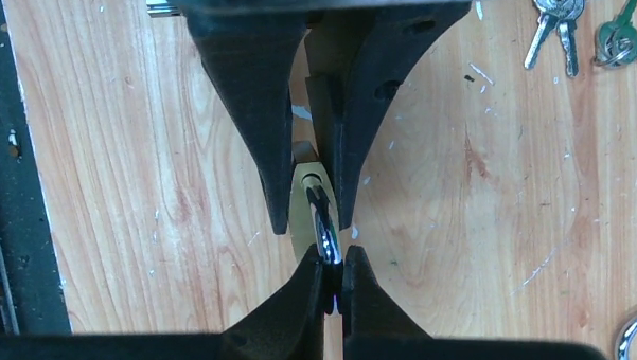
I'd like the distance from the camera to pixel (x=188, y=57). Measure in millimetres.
212 mm

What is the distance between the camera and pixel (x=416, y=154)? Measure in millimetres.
224 mm

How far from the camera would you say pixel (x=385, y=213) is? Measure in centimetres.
22.5 cm

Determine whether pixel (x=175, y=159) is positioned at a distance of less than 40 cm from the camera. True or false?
true

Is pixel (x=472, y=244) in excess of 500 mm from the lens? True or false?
false

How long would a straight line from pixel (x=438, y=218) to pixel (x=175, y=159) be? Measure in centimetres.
13.0 cm

